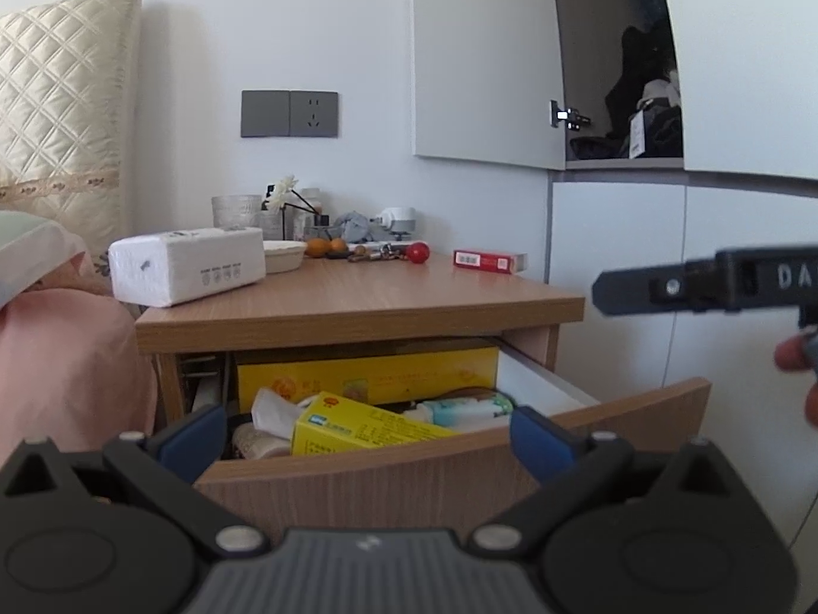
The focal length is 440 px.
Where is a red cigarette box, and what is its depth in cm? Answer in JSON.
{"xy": [489, 261], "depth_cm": 53.8}
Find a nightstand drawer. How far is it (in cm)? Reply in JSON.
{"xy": [435, 464], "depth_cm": 19.2}
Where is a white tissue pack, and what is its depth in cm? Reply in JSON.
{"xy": [187, 266], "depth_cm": 34.7}
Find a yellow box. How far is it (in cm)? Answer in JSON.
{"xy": [364, 429], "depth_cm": 31.0}
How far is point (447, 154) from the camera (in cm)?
79.3
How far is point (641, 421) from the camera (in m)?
0.229
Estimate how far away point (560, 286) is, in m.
0.894
